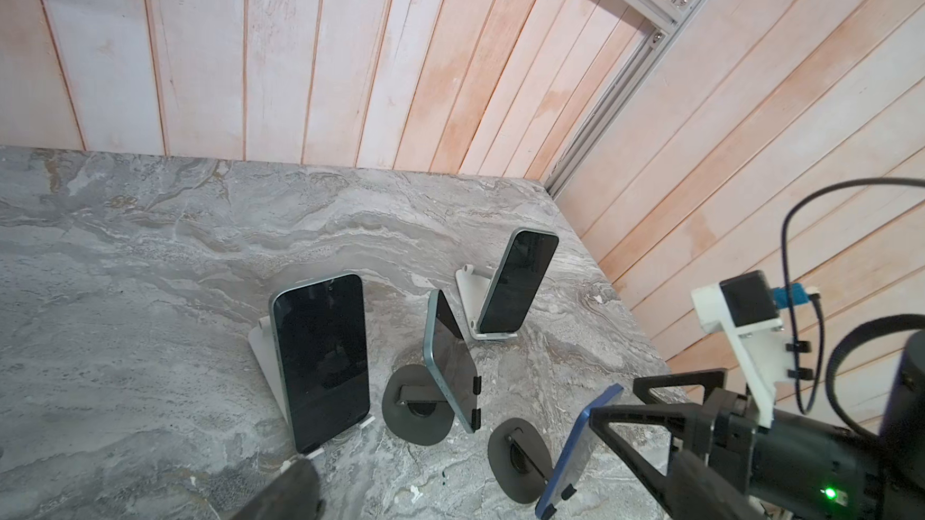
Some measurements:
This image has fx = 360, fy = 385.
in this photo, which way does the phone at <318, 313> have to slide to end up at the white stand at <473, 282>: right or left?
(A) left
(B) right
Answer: (B)
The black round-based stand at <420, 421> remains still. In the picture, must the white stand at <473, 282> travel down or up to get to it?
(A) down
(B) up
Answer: (A)
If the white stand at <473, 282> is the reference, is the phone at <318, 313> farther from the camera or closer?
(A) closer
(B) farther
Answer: (A)
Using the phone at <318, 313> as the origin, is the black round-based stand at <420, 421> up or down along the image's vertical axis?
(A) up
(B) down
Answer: (B)
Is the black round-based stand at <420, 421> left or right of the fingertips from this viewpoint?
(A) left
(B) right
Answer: (A)
